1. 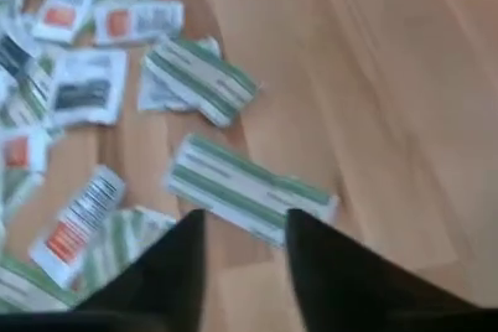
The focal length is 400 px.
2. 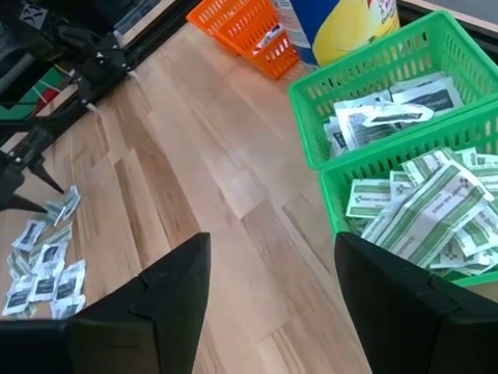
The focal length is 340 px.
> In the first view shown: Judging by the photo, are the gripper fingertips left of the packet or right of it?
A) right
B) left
A
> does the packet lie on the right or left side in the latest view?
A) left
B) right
A
